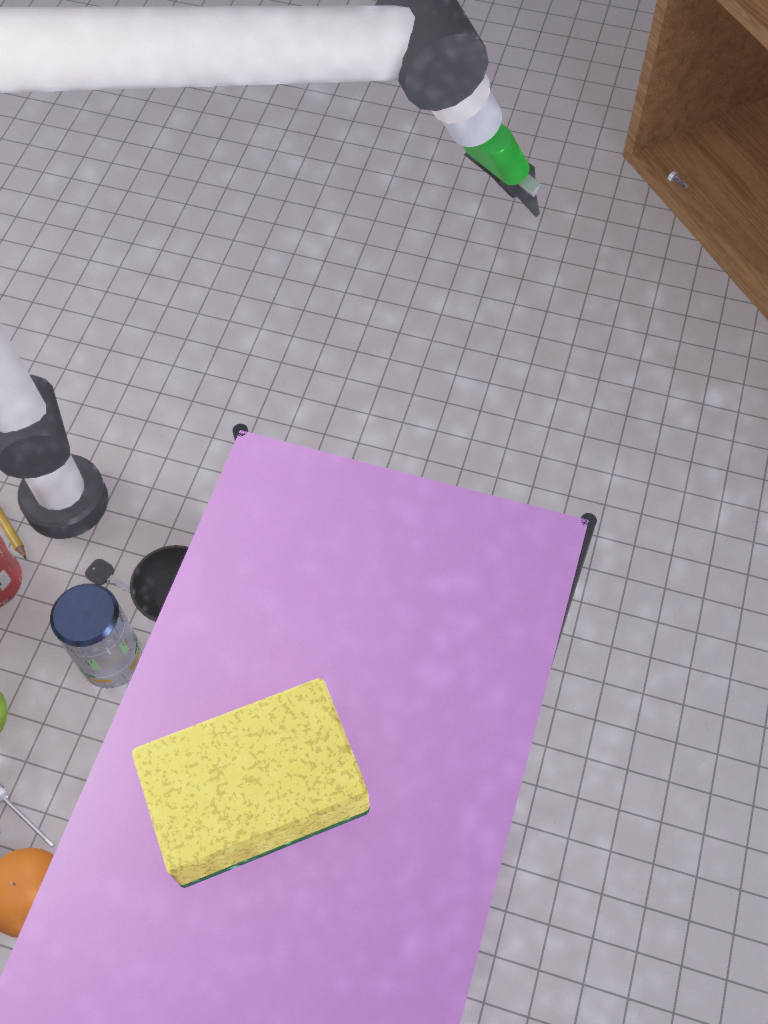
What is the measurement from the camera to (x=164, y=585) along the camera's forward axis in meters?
1.23

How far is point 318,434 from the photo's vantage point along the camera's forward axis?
132.6cm

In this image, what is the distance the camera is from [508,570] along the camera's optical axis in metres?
0.61

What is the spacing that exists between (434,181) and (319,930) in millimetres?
1178

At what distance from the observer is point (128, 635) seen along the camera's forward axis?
1.13m

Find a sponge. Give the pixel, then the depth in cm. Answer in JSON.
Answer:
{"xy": [250, 782], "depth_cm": 52.3}

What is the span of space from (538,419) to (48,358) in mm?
595

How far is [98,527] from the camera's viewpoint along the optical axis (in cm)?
127.2

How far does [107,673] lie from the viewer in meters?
1.14

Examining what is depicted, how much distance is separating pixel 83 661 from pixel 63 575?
0.16 m

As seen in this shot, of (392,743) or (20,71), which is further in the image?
(20,71)

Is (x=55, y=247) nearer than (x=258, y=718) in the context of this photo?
No

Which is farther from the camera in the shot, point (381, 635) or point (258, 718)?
point (381, 635)

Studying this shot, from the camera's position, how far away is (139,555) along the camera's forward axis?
1.25 meters

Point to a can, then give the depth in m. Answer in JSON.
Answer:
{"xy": [96, 635], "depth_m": 1.077}

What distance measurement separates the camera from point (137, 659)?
1172mm

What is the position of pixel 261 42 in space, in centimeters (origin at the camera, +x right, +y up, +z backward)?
(-9.0, 34.5, -83.9)

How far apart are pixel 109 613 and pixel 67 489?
195mm

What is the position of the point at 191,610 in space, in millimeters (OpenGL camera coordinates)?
(-101, -52, -601)
